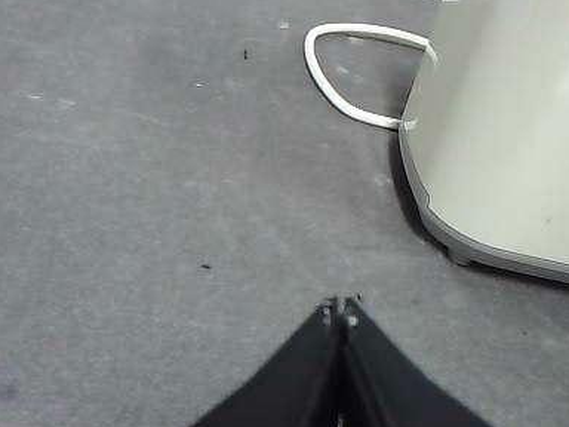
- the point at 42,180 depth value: 341 mm
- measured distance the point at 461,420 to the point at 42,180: 295 mm
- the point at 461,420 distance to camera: 84 mm
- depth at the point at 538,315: 334 mm
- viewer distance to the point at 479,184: 319 mm
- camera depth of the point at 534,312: 335 mm
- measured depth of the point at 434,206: 343 mm
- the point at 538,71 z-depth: 280 mm
